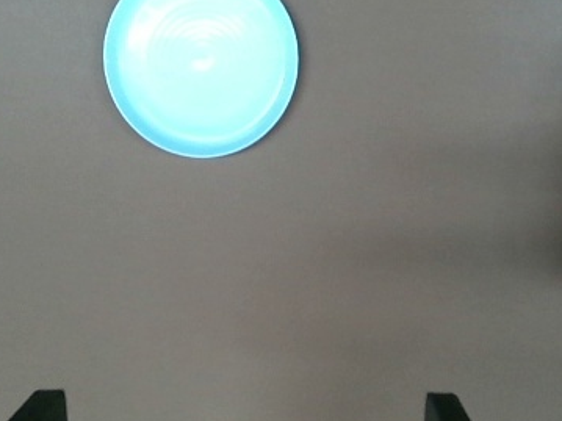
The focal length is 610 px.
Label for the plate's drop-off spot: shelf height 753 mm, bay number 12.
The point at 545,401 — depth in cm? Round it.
65 centimetres
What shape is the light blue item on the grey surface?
It is round.
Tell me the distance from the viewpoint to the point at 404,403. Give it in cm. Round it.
66 centimetres
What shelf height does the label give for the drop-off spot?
The label gives a shelf height of 753 mm.
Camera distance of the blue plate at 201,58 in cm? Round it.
58 centimetres
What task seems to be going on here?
Unclear, perhaps handling a plate
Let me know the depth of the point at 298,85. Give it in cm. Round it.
59 centimetres
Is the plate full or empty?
The plate is empty.
